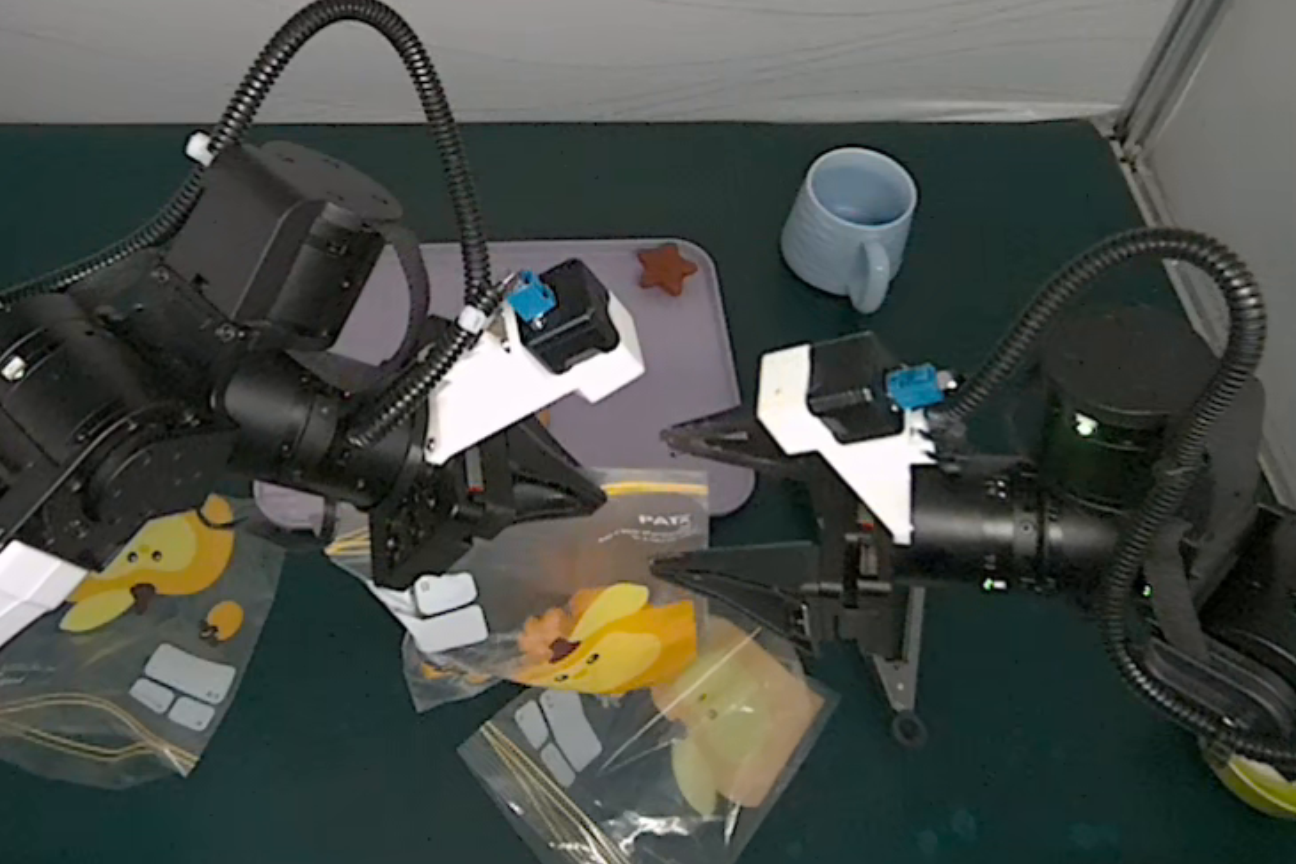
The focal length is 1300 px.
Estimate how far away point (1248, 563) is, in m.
0.488
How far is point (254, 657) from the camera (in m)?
0.893
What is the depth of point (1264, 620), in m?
0.460
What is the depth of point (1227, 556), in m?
0.498
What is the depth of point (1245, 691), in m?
0.455
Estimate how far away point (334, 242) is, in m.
0.463
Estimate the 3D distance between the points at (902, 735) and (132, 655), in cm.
52.1
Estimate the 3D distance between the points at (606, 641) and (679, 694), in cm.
23.8
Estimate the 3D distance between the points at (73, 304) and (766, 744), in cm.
60.9
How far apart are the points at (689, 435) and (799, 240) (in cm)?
55.5
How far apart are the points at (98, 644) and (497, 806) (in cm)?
29.8
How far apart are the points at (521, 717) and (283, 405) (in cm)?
44.2
